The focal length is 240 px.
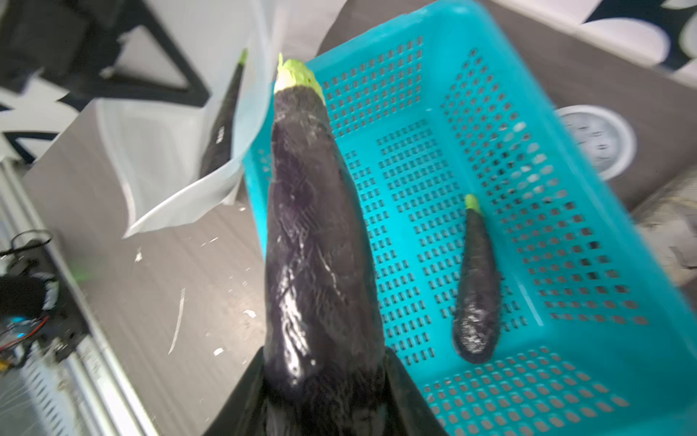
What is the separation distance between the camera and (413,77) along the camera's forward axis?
0.926 ft

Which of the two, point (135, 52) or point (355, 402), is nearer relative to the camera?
point (355, 402)

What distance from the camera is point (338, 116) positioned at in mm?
300

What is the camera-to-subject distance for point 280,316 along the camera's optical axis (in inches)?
2.67

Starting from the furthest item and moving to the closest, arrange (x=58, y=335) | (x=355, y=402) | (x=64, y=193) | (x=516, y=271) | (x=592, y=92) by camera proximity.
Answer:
(x=64, y=193) > (x=58, y=335) > (x=592, y=92) > (x=516, y=271) > (x=355, y=402)

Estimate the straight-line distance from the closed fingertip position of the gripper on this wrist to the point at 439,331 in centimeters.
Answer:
21.6

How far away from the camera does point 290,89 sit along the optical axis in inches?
3.71

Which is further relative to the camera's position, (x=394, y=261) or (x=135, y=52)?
(x=394, y=261)

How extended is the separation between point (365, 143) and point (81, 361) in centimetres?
50.1

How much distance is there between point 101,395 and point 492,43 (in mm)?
604

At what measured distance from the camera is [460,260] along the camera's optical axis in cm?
27.9

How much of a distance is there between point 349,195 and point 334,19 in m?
0.431

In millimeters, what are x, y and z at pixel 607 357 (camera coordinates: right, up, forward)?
(212, -99, 190)

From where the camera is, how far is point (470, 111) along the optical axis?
263 millimetres

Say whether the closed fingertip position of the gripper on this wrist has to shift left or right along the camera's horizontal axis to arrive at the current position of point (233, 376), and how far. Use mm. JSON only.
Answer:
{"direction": "left", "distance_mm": 129}

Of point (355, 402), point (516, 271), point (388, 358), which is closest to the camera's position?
point (355, 402)

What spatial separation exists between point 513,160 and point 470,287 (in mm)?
122

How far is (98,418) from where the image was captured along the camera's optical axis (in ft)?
1.074

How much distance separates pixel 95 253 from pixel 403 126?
509 mm

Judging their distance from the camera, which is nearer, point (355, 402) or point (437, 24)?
point (355, 402)

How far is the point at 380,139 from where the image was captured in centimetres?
32.8

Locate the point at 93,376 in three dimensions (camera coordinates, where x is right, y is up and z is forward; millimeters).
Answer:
(-342, -206, 344)

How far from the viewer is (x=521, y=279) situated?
0.260m

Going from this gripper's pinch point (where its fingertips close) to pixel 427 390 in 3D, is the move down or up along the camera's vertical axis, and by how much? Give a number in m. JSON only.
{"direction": "down", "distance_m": 0.112}

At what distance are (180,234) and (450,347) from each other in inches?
15.29

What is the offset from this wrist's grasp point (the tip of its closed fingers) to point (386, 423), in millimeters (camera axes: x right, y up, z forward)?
(14, -1, -28)

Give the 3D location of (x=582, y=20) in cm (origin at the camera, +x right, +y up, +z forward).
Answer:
(31.9, 24.0, 31.4)
